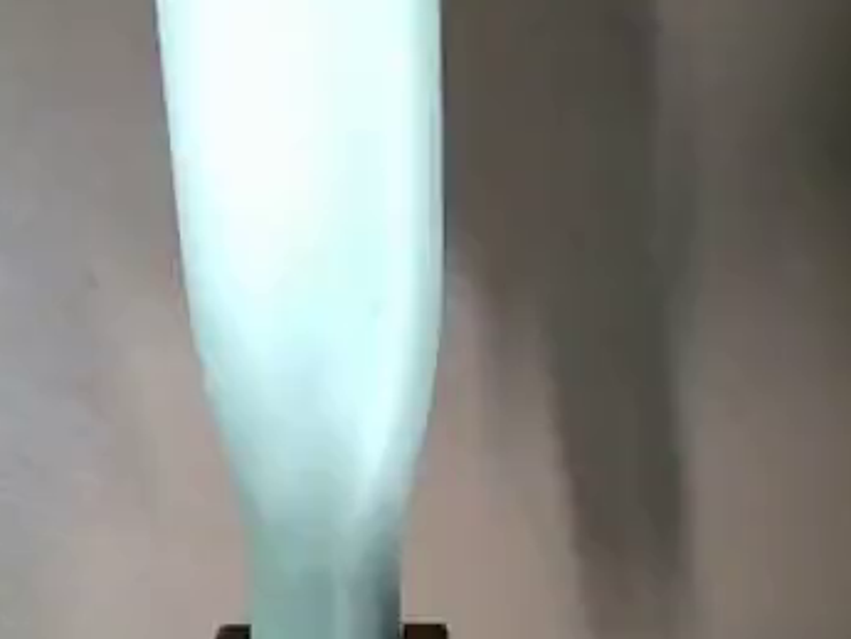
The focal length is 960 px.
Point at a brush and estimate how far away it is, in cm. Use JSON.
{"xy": [297, 183], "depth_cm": 10.5}
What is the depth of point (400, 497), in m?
0.123
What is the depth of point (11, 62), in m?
0.218
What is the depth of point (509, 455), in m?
0.244
